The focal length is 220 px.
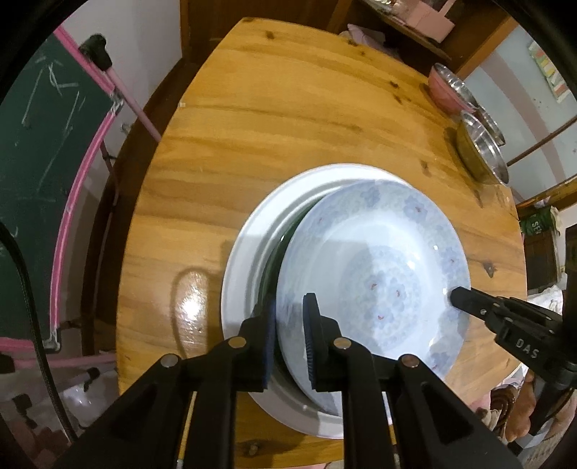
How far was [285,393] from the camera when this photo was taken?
12.3 cm

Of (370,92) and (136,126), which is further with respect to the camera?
(136,126)

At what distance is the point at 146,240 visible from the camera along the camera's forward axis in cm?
14.4

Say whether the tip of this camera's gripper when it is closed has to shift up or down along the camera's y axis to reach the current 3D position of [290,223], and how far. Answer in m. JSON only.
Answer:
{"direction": "up", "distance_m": 0.049}

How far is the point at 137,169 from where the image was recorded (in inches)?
31.19

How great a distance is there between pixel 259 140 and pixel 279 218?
85mm

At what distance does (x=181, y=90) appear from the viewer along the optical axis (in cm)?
94.0

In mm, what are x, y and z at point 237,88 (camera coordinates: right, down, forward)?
(-54, -171, 195)

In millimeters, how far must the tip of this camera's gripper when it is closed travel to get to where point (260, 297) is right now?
17

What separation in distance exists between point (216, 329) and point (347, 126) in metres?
0.230

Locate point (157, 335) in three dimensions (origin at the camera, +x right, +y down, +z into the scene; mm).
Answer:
(-92, 65, 130)

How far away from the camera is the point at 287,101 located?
0.662ft

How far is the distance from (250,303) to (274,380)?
0.176 ft

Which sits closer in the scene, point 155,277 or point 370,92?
point 155,277

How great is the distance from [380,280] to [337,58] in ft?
1.113

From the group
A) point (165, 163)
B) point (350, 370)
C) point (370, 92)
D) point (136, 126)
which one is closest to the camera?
point (350, 370)

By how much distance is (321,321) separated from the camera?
0.094 meters

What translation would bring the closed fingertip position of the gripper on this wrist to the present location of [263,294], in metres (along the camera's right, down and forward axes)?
(-0.015, -0.004, 0.006)

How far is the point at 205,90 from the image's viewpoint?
0.614 feet

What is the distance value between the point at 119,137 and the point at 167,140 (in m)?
0.899

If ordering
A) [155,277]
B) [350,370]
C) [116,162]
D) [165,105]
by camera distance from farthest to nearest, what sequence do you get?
[165,105] > [116,162] > [155,277] > [350,370]

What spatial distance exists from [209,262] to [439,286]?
0.636 ft

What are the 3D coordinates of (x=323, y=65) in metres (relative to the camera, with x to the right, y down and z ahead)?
(0.052, -0.257, 0.238)

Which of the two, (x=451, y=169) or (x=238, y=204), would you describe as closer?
(x=238, y=204)

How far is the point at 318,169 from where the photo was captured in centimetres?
16.3

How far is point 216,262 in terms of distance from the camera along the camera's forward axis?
15.1cm

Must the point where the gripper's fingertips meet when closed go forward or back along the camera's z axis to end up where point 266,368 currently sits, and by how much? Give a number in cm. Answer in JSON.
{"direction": "back", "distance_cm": 6.0}
